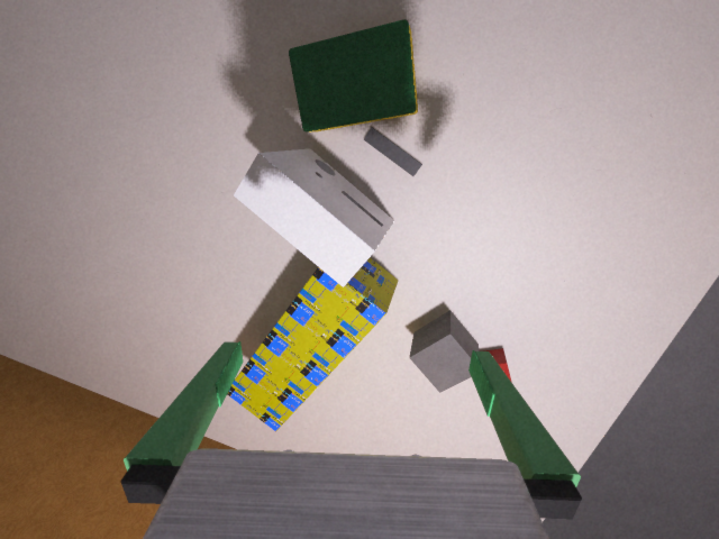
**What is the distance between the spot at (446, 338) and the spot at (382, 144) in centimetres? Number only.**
20.5

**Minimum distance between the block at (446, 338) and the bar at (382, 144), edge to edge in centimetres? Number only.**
15.5

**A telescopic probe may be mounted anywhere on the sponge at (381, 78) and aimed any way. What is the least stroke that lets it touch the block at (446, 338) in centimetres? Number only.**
21.1

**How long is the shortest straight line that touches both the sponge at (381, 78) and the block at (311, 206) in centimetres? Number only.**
1.7

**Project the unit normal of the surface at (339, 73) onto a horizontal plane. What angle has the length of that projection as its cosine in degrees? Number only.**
90

